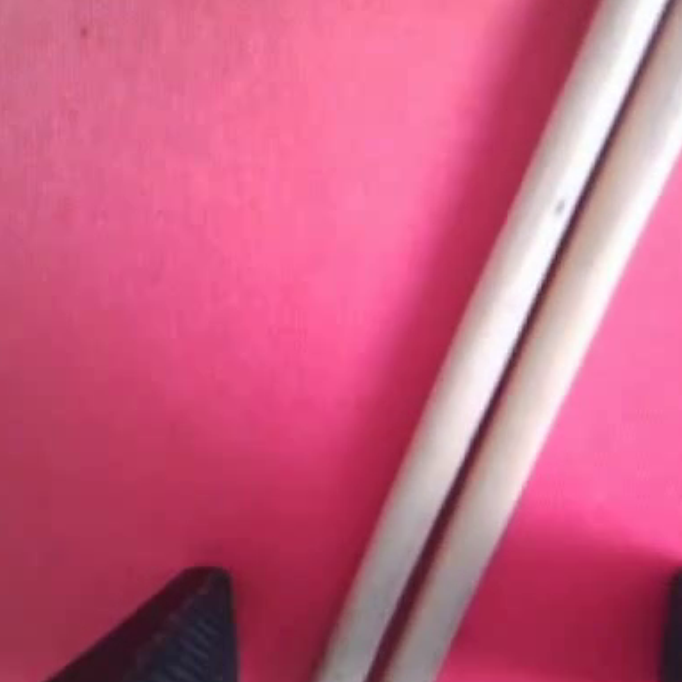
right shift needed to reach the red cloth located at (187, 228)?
No
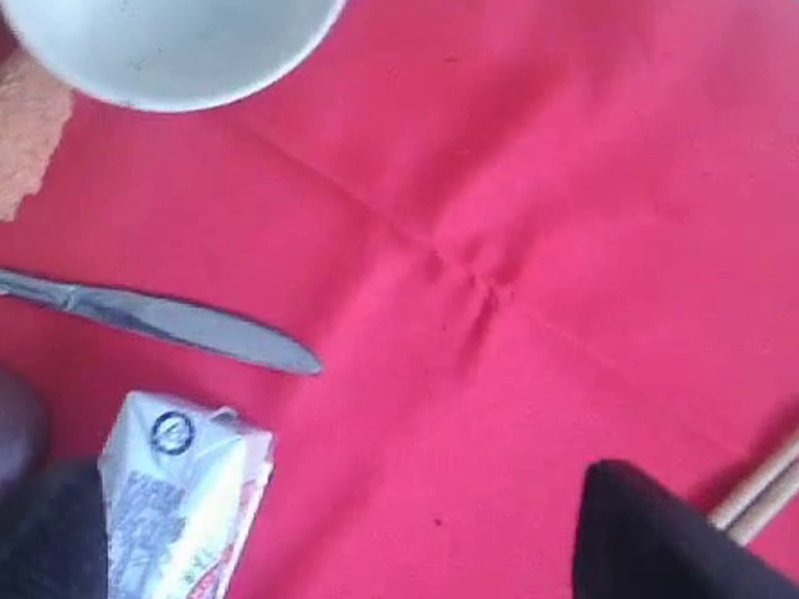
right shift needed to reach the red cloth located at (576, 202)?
Yes
